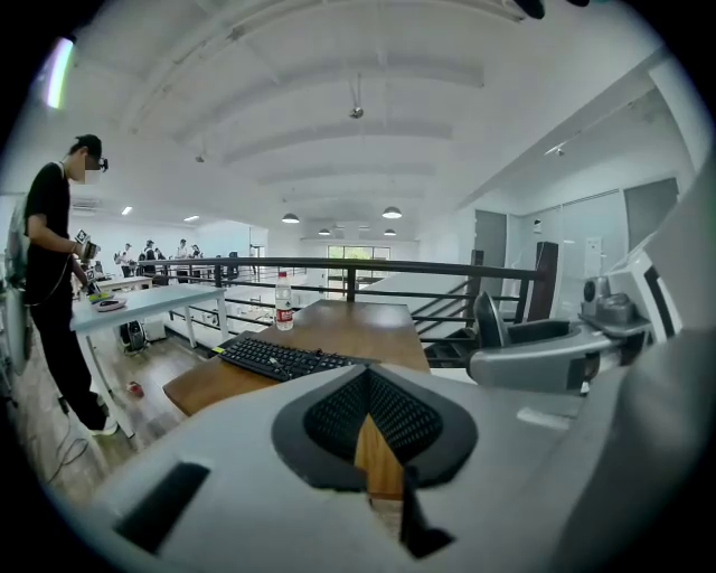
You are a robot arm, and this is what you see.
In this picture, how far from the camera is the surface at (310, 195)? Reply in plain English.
The camera is 5.19 meters from the surface at (310, 195).
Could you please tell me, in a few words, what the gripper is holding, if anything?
Nothing that can be seen
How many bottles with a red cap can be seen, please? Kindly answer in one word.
One
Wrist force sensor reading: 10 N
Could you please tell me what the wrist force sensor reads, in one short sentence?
The wrist force sensor reads 10 N.
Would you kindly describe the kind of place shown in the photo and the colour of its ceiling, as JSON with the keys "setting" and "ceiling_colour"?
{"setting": "indoor room with a railing", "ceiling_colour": "white"}
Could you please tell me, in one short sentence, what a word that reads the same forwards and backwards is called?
It is called a palindrome.
